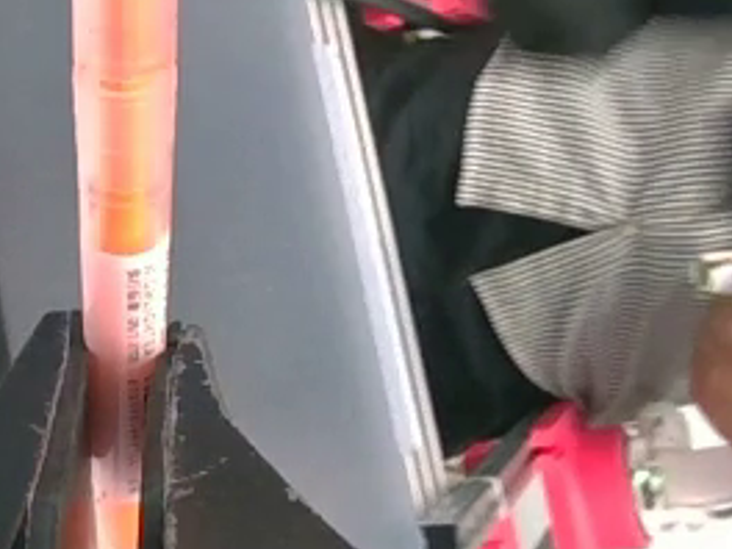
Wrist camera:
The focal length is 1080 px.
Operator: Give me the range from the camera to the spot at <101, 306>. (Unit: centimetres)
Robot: 11.9 cm
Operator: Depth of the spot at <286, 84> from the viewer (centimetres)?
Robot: 70.1 cm
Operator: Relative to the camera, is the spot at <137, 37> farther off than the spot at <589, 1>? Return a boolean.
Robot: false
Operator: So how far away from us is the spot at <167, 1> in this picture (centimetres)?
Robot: 9.5 cm
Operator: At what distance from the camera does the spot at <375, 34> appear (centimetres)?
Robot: 99.5 cm
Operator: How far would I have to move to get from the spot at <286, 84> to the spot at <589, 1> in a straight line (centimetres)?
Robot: 54.3 cm
